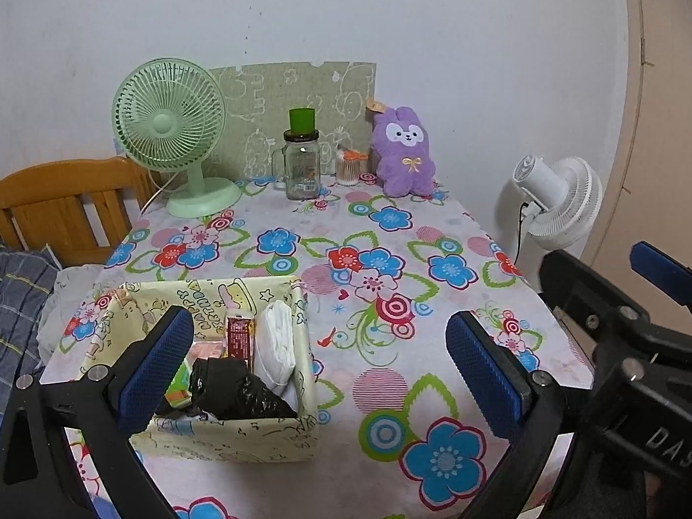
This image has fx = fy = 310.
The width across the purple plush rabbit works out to thirteen centimetres.
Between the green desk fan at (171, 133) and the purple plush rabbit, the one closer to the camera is the green desk fan.
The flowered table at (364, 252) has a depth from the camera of forty-eight centimetres.
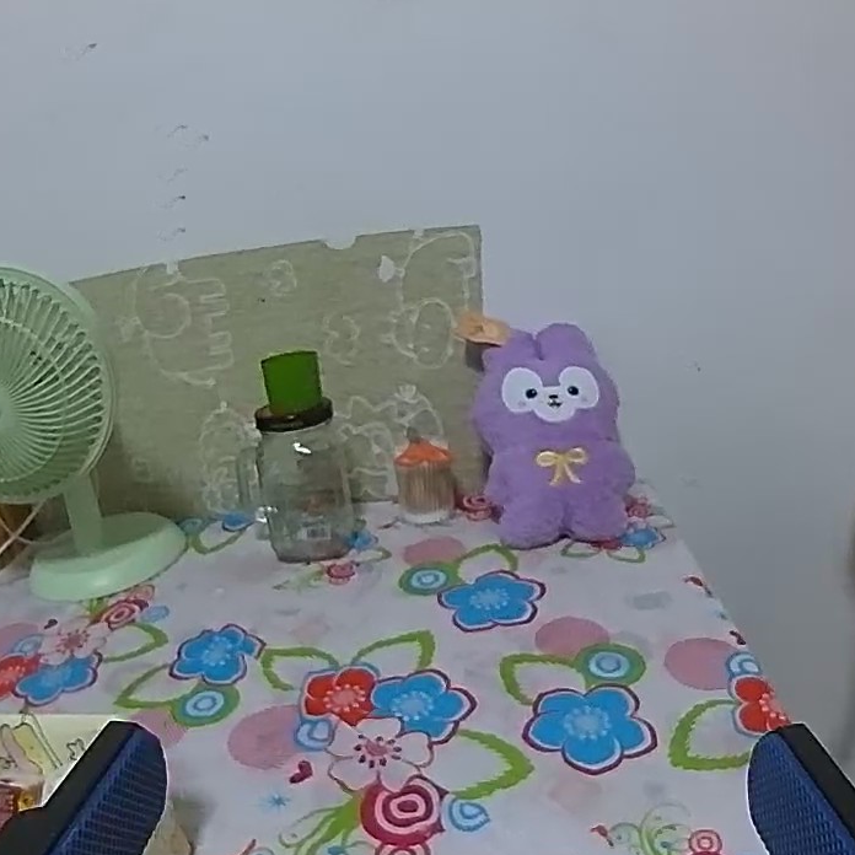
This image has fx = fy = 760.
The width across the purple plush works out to thirteen centimetres.
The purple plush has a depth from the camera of sixty-seven centimetres.
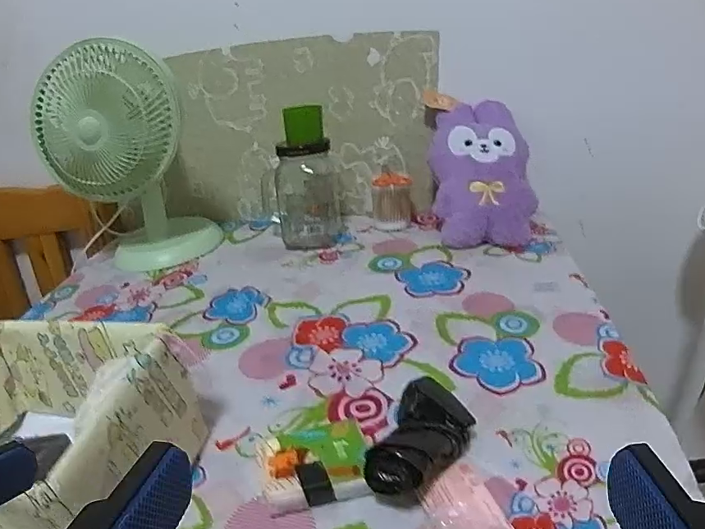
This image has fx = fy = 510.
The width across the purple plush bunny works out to thirteen centimetres.
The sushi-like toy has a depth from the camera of twenty-nine centimetres.
